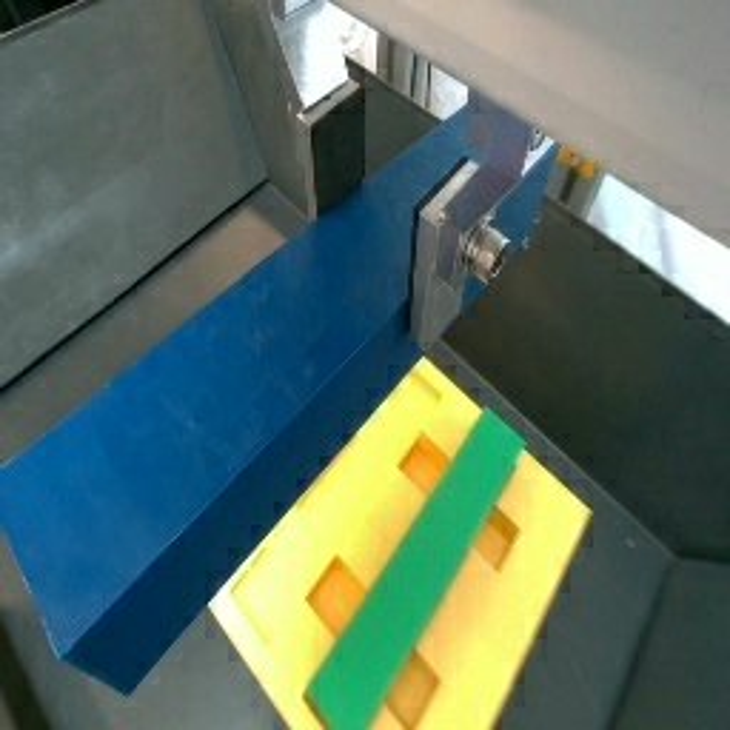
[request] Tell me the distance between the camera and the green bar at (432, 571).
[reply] 29.1 centimeters
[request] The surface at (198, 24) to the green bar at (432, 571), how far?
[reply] 51.3 centimeters
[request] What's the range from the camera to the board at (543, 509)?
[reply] 34.1 centimeters
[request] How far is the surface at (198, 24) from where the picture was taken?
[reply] 51.3 centimeters
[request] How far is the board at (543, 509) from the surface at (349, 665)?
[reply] 17.4 centimeters
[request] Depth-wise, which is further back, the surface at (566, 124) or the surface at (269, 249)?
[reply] the surface at (269, 249)
